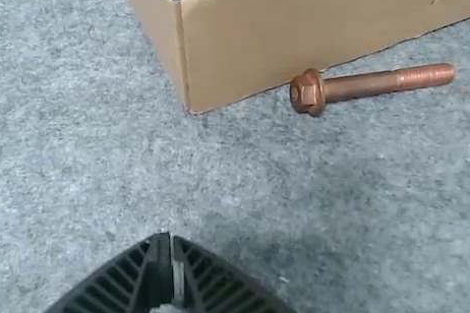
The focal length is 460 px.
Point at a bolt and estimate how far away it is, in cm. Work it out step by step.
Position in the image: (370, 85)
Opposite edges: (290, 94), (426, 87)
Apparent span = √((426 - 290)² + (94 - 87)²) = 136 px
Physical span ≈ 6.3 cm
Depth = focal length · physical span / apparent span = 460 · 6.3 / 136 = 21.3 cm
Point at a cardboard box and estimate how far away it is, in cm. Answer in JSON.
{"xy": [333, 6], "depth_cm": 18.0}
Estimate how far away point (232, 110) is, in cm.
21.0
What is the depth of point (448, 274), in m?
0.172
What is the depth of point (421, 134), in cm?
20.0
